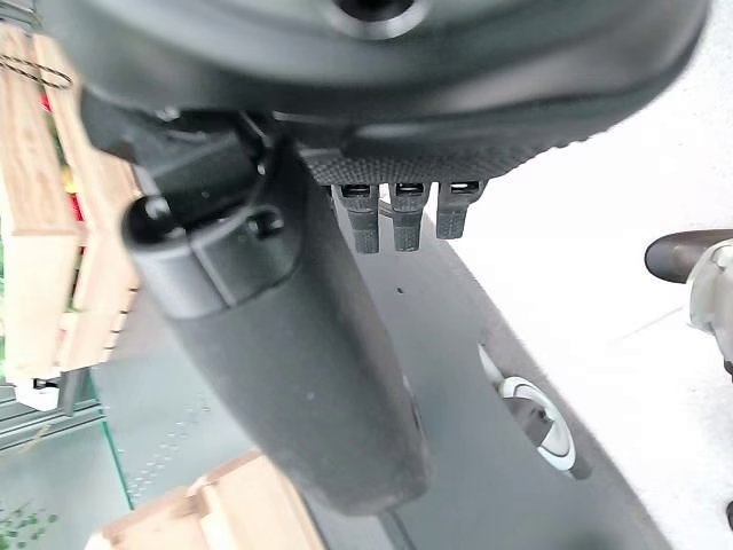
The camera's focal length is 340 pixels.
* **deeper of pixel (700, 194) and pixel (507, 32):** pixel (700, 194)
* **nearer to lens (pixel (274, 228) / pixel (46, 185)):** pixel (274, 228)
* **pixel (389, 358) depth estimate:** 8.8cm
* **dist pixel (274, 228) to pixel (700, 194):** 57.9cm
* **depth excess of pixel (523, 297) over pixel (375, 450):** 46.5cm
